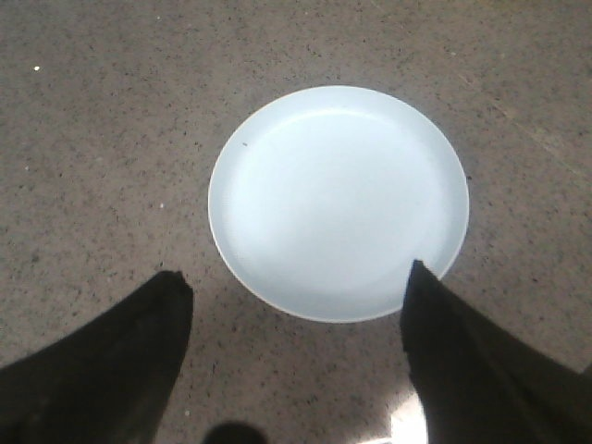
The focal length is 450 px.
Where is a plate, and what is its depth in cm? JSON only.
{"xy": [338, 185], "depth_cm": 34.0}
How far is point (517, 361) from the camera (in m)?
0.08
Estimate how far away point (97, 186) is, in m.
0.35
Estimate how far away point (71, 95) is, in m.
0.39
